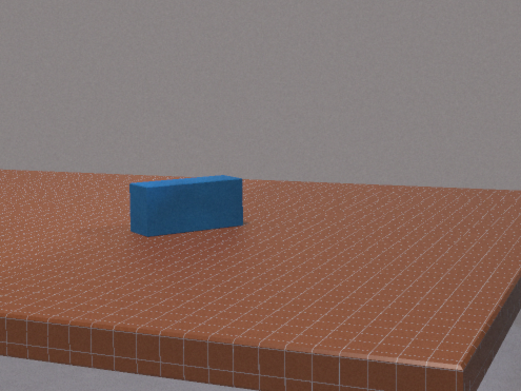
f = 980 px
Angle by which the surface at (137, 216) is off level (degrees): 90
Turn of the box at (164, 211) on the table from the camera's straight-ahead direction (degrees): 56
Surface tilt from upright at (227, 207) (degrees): 0
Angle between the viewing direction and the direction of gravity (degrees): 82
